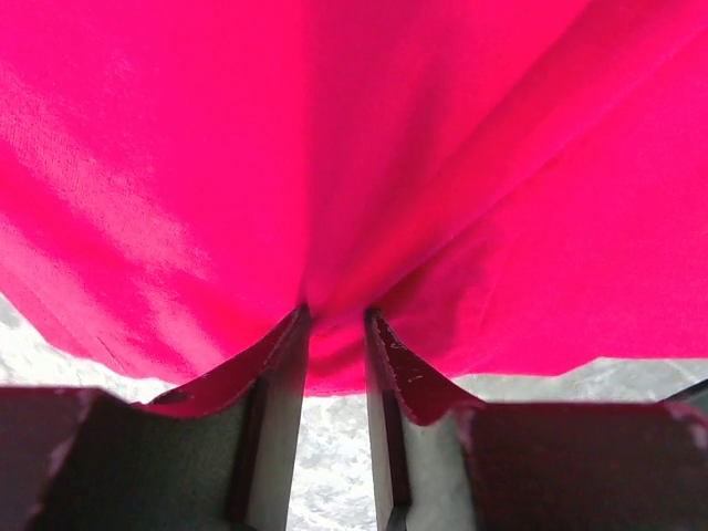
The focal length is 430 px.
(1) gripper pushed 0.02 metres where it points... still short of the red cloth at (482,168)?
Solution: no
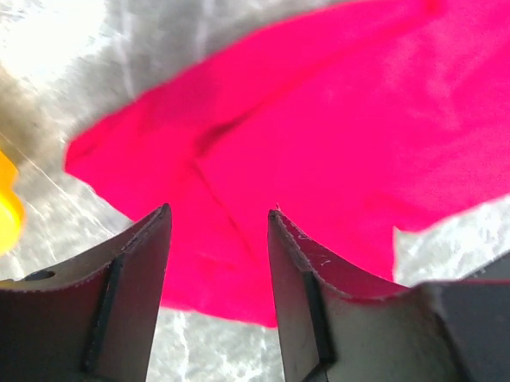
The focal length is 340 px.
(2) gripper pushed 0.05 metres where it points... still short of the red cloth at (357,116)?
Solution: yes
